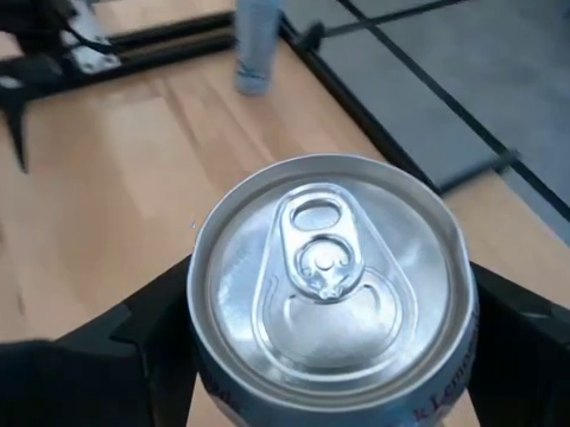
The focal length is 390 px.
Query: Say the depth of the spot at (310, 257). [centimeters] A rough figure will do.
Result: 8 cm
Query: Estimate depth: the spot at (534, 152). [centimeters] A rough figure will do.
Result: 179 cm
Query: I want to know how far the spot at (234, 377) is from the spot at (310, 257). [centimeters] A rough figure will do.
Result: 3 cm
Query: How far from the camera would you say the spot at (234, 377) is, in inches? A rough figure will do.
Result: 3 in
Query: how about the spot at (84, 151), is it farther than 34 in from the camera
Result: Nope
